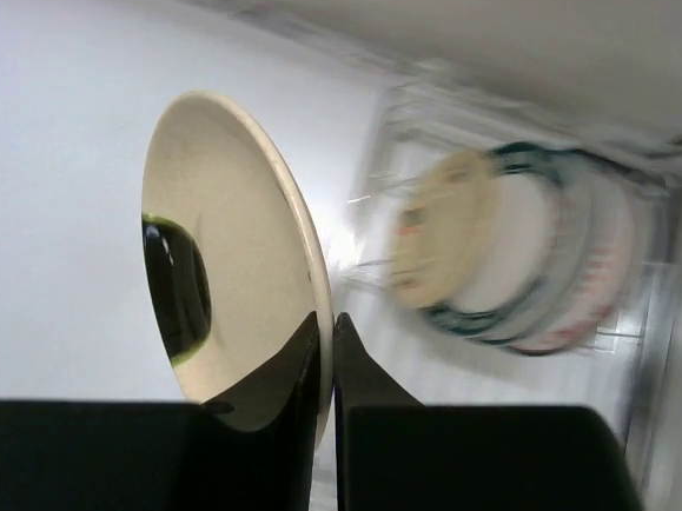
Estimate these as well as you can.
1. How far away does the point at (640, 48) sit from the point where this was shot?
42.4 centimeters
2. How far away does the point at (396, 93) sit from the point where this was shot?
52.8 centimeters
3. How far away does the point at (410, 150) sit from the point where this was shot?
51.8 centimeters
4. How far away does the point at (646, 411) sit from the point where this was shot?
48.9 centimeters
5. How far away does the point at (662, 244) sit from the point where this was shot?
52.8 centimeters
6. How far away does the point at (260, 54) sit from the point where this was shot?
52.5 centimeters
7. Need depth of the point at (17, 22) from the camera.
51.1 centimeters
8. How far are the point at (640, 48) and the point at (410, 150) from each other?
23.2 centimeters
